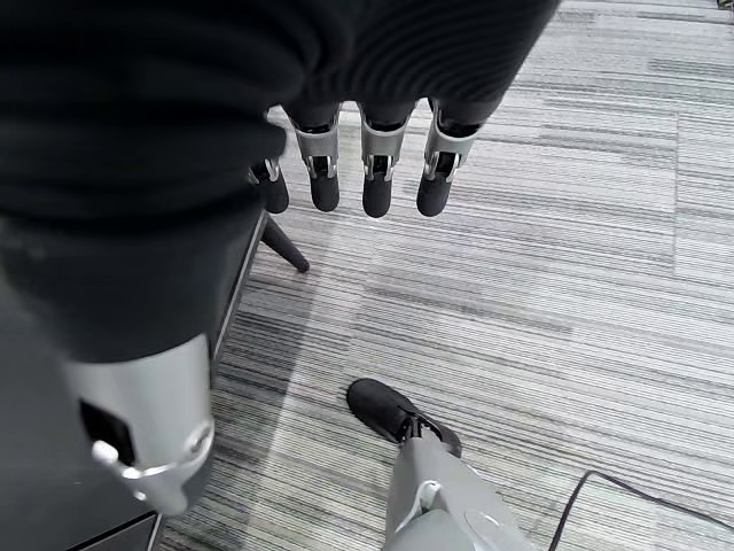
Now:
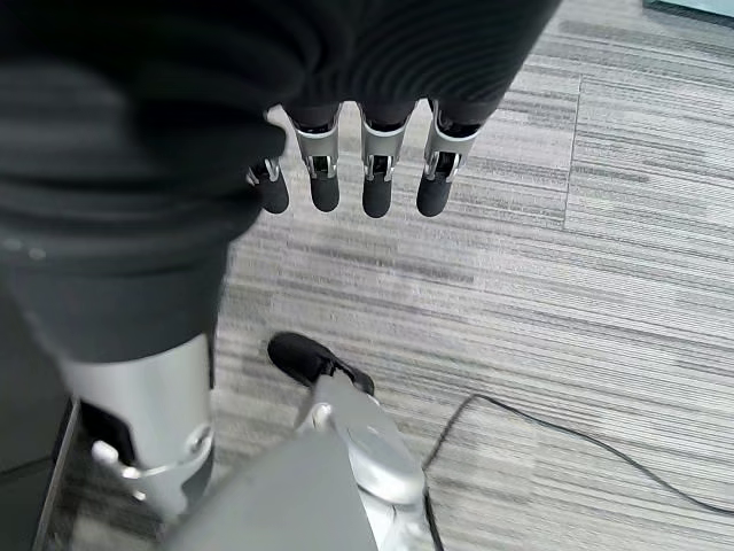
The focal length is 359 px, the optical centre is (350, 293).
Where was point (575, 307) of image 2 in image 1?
[694, 364]
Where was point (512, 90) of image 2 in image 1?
[600, 128]
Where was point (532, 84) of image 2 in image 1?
[623, 124]
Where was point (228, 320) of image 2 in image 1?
[306, 364]
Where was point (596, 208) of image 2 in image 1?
[710, 253]
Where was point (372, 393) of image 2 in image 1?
[460, 454]
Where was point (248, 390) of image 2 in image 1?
[325, 439]
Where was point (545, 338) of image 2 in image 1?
[661, 399]
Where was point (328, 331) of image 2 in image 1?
[408, 380]
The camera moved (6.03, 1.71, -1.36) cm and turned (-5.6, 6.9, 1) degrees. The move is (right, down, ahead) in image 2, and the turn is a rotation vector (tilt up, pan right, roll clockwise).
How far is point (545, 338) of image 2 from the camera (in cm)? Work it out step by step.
In image 1: (661, 399)
Lens distortion: small
Corrected for the turn = (661, 399) rotated by (5.6, -6.9, -1) degrees = (588, 350)
Parallax in x = 588 - 545 = 43 px
Pixels from centre = 588 - 350 = 238 px
Depth = (focal length × move right - pixels from centre × move ahead) / parallax = (359 × 6.03 - 238 × (-1.36)) / 43 = (2164.77 - (-323.68)) / 43 = 2488.45 / 43 = 57.9 cm
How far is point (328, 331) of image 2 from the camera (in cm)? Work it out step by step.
In image 1: (408, 380)
Lens distortion: small
Corrected for the turn = (408, 380) rotated by (5.6, -6.9, -1) degrees = (365, 342)
Parallax in x = 365 - 328 = 37 px
Pixels from centre = 365 - 350 = 15 px
Depth = (focal length × move right - pixels from centre × move ahead) / parallax = (359 × 6.03 - 15 × (-1.36)) / 37 = (2164.77 - (-20.4)) / 37 = 2185.17 / 37 = 59.1 cm
